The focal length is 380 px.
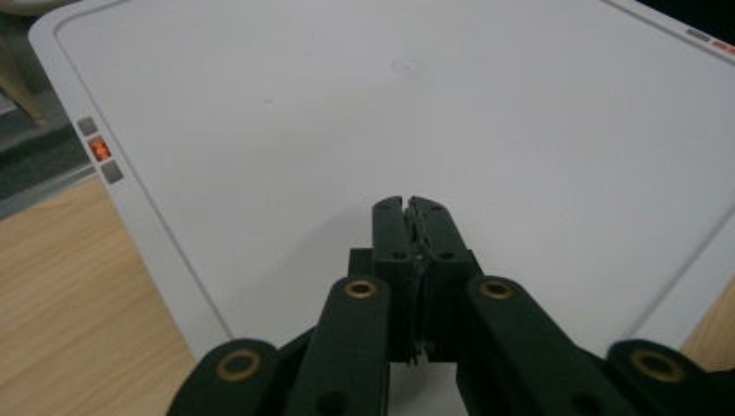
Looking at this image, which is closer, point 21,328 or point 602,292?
point 602,292

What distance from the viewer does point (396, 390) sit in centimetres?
8.1

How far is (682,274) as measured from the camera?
10.7cm

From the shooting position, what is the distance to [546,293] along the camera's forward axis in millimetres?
106

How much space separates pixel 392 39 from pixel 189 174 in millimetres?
105

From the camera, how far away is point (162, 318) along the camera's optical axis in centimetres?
26.6

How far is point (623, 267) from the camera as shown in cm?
11.1

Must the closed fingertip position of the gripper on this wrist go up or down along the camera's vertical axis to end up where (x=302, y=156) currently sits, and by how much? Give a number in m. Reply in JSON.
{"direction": "up", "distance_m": 0.025}

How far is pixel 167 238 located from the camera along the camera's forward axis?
4.29 inches

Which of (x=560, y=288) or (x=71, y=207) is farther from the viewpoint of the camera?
(x=71, y=207)

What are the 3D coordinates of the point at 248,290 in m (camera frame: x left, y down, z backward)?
(0.033, 0.023, -0.104)

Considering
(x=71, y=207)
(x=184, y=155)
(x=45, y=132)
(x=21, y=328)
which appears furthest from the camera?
(x=45, y=132)

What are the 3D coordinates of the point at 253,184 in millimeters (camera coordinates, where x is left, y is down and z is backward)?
(37, -8, -124)

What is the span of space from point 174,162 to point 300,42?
3.04 inches

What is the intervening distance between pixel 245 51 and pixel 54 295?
0.815 feet

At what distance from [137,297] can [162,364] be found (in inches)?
2.20

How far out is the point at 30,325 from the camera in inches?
10.29

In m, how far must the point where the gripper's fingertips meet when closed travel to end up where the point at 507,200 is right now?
0.039

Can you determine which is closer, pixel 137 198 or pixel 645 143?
pixel 137 198

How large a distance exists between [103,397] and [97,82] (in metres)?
0.204

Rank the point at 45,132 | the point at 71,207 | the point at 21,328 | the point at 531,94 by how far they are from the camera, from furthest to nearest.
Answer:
the point at 45,132
the point at 71,207
the point at 21,328
the point at 531,94

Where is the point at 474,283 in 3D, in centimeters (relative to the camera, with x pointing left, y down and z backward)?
(-2.0, 1.4, -7.1)

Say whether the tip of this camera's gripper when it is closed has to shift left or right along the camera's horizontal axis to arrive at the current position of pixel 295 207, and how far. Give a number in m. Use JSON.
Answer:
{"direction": "left", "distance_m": 0.032}

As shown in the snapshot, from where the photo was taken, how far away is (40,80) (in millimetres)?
1259

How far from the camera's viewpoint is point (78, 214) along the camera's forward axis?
12.28 inches

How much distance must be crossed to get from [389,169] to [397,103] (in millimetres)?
33

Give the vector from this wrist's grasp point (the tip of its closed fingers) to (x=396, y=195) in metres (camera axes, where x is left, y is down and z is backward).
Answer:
(0.001, -0.012, -0.001)
